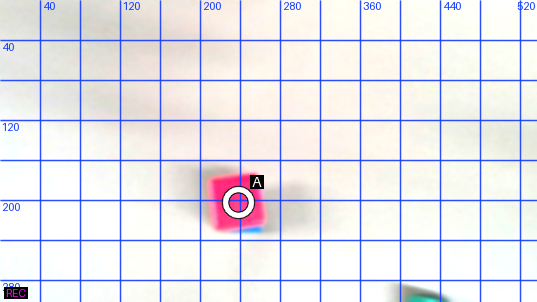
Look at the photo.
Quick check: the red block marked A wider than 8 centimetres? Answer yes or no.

no

